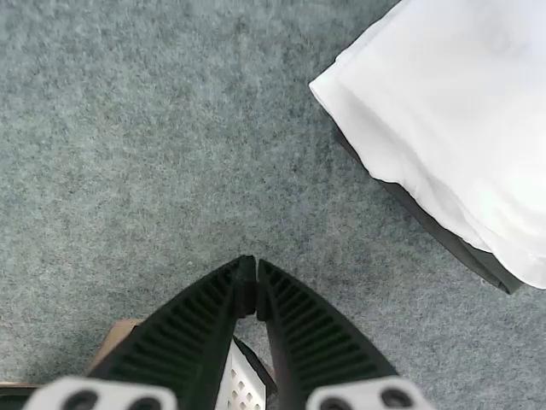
Operator: The folded white shirt at (451, 129) vs the spot at pixel (164, 214): is the first one nearer the camera? (yes/no)
Robot: yes
